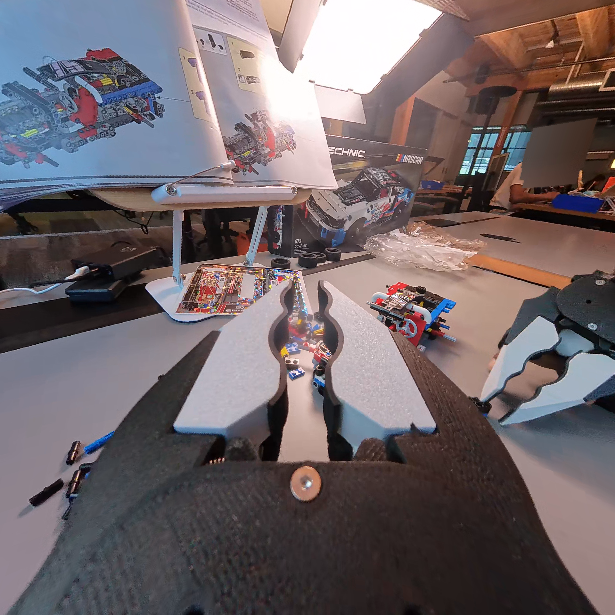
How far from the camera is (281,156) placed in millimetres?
397

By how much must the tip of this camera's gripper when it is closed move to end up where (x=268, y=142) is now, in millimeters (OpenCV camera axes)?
(-57, -229, 227)

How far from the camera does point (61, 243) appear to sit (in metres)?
2.624

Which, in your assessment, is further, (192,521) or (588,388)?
(588,388)

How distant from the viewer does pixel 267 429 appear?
7.2cm

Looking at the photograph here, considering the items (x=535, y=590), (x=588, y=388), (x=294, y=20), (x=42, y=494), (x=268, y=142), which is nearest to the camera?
(x=535, y=590)

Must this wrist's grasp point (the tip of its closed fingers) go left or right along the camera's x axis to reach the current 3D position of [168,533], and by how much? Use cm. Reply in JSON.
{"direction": "left", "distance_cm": 2.4}

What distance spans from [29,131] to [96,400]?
0.246m

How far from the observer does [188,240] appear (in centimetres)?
192.2

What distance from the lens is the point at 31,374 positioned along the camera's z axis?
25.4 centimetres

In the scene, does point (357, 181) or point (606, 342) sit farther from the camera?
point (357, 181)

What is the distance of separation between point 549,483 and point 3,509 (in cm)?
37.8

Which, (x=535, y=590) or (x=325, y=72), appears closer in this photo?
(x=535, y=590)

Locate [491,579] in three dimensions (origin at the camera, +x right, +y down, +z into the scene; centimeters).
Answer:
(2.8, 4.2, 4.0)

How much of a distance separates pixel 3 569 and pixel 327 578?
215 mm

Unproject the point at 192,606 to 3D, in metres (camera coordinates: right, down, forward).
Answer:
(-0.016, 0.043, 0.037)

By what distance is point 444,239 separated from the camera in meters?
0.710

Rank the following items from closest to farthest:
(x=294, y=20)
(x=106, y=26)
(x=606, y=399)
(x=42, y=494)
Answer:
(x=42, y=494), (x=106, y=26), (x=606, y=399), (x=294, y=20)

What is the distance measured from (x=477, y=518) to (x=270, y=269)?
1.600 feet

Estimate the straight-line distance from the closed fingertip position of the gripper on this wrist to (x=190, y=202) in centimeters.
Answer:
24.8

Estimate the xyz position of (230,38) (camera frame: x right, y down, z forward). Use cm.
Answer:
(-10.3, -35.7, 34.2)

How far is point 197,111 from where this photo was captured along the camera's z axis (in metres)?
0.299

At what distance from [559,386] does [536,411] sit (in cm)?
2.9

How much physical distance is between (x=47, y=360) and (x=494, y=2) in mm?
5111

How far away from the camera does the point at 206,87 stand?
0.308 meters

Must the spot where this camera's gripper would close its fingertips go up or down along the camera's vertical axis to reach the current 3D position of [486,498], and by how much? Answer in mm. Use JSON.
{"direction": "down", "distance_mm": 53}

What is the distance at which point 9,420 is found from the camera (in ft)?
0.690
